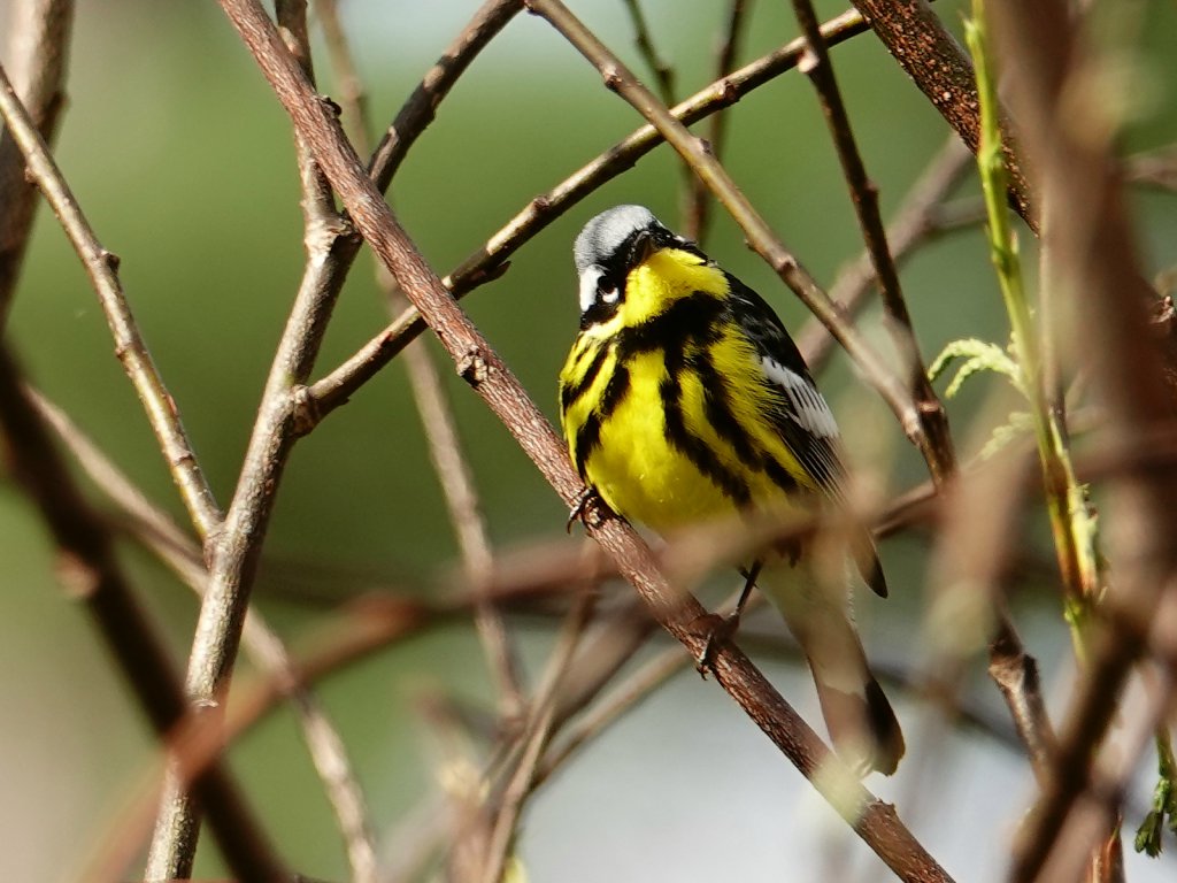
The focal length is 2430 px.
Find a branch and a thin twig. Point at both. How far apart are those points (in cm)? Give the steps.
Branch: at (549, 210), depth ≈ 36.9 cm
Thin twig: at (464, 526), depth ≈ 39.6 cm
Offset across the image ≈ 5.1 cm
Depth offset = 39.6 - 36.9 = 2.7 cm
Straight-line distance = sqrt(offset across the image^2 + depth offset^2) = sqrt(5.1^2 + 2.7^2) = 5.8 cm
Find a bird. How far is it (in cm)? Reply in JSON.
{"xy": [720, 440], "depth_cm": 46.4}
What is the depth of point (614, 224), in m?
0.49
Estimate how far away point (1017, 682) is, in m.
0.33
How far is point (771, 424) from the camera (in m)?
0.47
